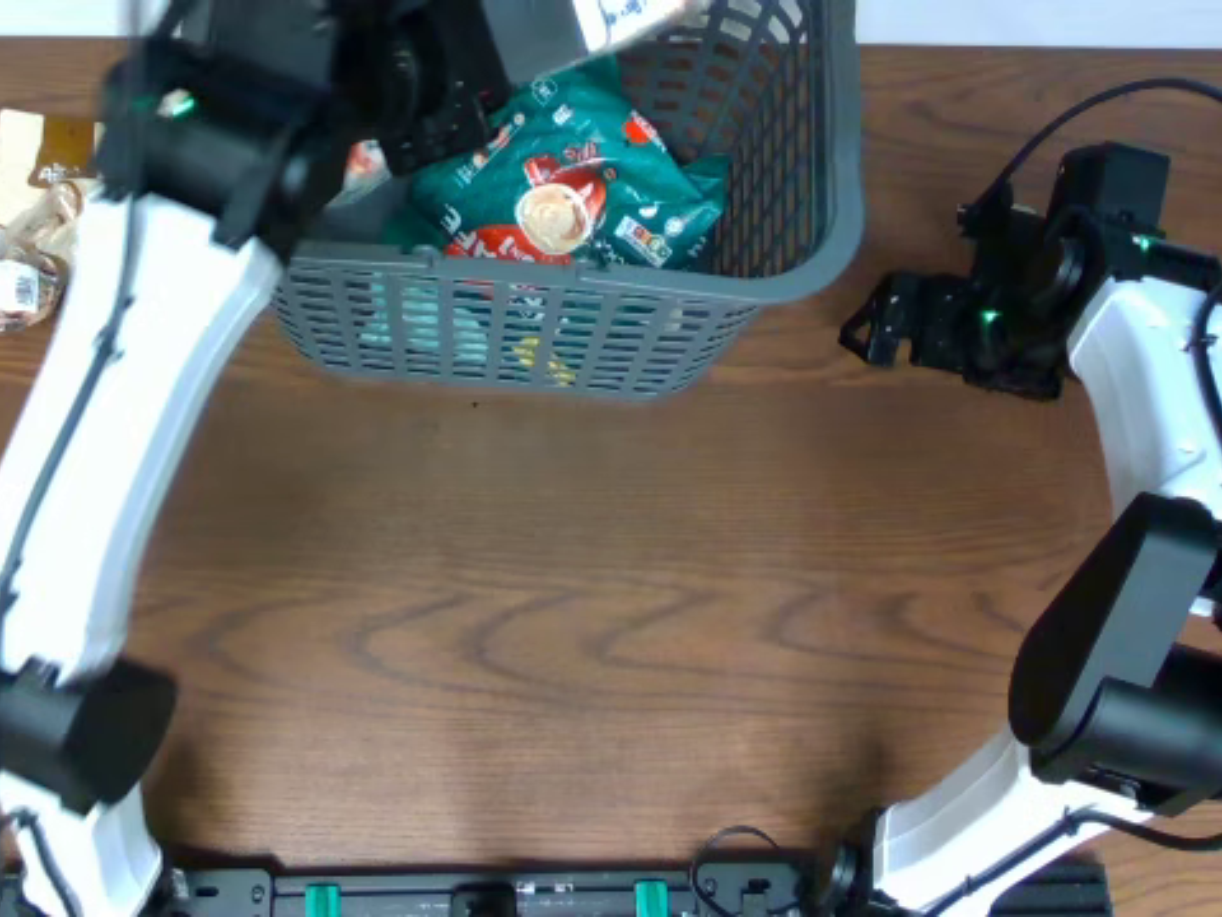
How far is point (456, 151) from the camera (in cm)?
57.6
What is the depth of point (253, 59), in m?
0.46
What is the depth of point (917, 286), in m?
0.81
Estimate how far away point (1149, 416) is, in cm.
53.5
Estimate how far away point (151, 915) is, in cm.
69.1
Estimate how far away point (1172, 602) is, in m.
0.47
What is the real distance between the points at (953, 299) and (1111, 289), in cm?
19.6
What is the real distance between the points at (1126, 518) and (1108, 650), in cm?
5.5
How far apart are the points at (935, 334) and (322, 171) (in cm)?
51.0
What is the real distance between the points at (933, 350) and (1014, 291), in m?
0.07
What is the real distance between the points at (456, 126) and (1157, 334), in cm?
35.7
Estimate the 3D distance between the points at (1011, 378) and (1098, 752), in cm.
37.1
